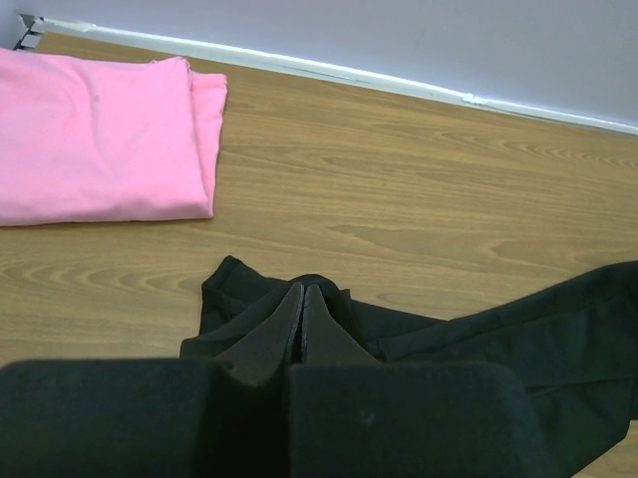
Q1. What's the distance to the spot at (621, 441) from the camera position?
A1. 36.2 cm.

Q2. What's the distance to the spot at (548, 152) from the camera position?
A2. 54.4 cm.

Q3. What's the distance to the spot at (429, 344) from the camera position?
A3. 37.0 cm.

